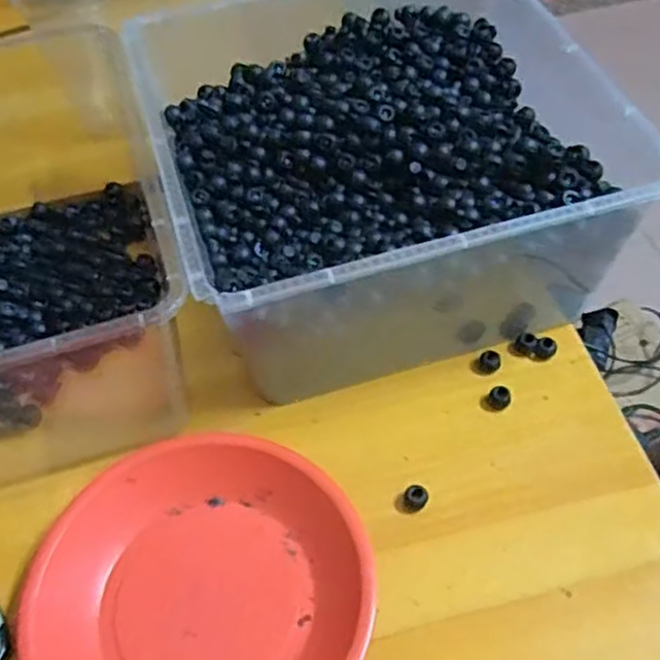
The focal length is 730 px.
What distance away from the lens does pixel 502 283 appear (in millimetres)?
472

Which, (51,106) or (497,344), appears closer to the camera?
(497,344)

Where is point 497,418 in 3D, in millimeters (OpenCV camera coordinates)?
(115, 61, 490)

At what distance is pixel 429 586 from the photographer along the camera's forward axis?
421 millimetres

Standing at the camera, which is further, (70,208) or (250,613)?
(70,208)

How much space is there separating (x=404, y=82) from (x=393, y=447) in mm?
280

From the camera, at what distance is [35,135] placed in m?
0.663

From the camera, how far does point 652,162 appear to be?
45.2 cm

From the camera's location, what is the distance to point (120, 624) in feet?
1.358

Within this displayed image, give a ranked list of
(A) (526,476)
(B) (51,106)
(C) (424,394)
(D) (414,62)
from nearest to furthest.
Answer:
(A) (526,476)
(C) (424,394)
(D) (414,62)
(B) (51,106)

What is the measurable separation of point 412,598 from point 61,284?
1.159ft

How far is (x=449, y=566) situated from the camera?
0.428 m

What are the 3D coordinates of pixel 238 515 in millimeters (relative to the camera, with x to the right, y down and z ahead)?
(-58, 118, 458)

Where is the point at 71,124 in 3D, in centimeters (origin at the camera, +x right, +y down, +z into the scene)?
(-23.7, -18.8, 68.3)

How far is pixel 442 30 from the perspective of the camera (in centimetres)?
59.7

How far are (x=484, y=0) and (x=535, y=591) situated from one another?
448 millimetres

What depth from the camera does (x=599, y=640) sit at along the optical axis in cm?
39.6

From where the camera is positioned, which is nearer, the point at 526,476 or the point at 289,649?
the point at 289,649

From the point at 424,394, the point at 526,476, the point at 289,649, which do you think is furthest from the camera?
the point at 424,394

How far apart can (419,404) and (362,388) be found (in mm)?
42

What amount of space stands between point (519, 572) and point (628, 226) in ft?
0.738

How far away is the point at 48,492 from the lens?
47.0cm

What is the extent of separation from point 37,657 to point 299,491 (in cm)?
17.1
